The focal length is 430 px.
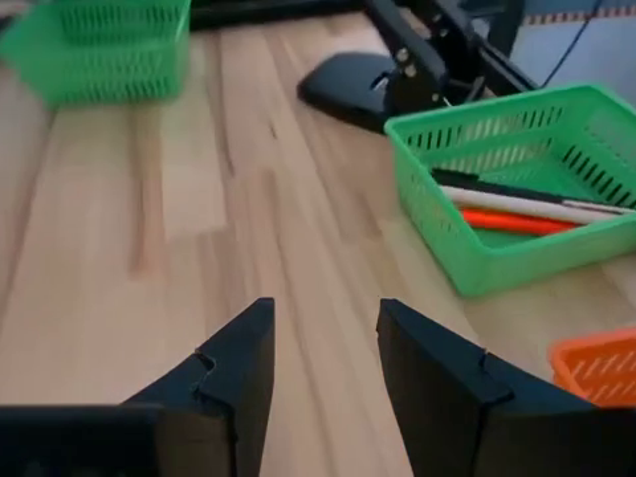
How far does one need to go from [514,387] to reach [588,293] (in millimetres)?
226

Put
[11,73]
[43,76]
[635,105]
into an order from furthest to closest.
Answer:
1. [635,105]
2. [11,73]
3. [43,76]

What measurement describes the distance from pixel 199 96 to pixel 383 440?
0.327m

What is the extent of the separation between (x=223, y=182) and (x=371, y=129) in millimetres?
129

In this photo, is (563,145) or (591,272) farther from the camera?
(563,145)

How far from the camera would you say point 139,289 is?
0.249 m

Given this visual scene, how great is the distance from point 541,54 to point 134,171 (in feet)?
8.002

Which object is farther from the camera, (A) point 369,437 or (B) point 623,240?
(B) point 623,240

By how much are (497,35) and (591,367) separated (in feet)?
1.331

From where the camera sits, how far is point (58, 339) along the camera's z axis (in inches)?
8.90

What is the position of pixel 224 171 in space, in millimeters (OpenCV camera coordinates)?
(-71, -50, 322)

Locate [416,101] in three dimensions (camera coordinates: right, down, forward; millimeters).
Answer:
(72, -101, 323)

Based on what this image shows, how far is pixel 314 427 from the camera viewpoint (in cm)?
20.1

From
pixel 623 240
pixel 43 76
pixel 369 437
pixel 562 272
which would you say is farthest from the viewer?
pixel 43 76

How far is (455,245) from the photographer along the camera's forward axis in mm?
231

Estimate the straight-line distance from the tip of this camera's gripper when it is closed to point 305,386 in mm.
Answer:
118

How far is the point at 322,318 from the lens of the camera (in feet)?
0.785

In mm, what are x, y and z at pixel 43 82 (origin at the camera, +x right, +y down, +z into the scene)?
(-236, -134, 353)

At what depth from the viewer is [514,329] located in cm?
23.8

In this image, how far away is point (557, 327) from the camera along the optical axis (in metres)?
0.238

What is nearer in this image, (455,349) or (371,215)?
(455,349)

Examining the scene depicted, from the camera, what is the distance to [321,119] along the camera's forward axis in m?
0.367

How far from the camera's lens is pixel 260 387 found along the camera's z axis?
0.261ft

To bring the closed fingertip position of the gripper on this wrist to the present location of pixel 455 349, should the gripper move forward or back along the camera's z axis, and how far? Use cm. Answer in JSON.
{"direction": "back", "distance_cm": 3.1}

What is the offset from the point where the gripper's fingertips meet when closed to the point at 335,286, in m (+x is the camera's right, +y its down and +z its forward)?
(0.006, 0.009, 0.144)

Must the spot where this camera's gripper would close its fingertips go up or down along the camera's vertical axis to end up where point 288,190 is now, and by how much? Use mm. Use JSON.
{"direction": "up", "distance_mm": 54}

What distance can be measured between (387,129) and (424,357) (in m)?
0.201
